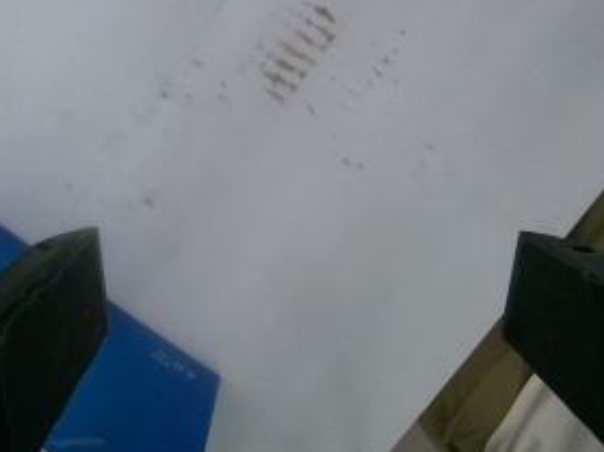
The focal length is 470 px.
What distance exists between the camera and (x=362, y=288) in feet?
1.15

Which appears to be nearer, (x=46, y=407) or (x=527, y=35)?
(x=46, y=407)

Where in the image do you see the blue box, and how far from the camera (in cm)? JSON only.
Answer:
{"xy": [124, 390], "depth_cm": 25.4}

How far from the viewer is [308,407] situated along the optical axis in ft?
1.17

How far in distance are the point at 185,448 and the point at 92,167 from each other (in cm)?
19.8

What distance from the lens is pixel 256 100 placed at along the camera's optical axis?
12.95 inches

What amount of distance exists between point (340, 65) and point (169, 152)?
0.14 metres

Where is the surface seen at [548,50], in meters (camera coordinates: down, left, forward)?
(-0.124, -0.174, 0.347)

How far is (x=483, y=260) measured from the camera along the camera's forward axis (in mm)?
357

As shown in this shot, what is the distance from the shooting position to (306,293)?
34.6cm

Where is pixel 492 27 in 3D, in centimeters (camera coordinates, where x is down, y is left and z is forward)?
(-14.0, -13.3, 34.1)

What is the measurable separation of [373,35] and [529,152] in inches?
5.52

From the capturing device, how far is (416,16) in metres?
0.34

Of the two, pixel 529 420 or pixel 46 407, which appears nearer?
pixel 46 407

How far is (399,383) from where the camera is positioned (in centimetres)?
36.0

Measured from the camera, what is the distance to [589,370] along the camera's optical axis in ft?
0.26

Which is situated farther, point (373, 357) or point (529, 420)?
point (529, 420)

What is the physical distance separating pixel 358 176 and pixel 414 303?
0.10m
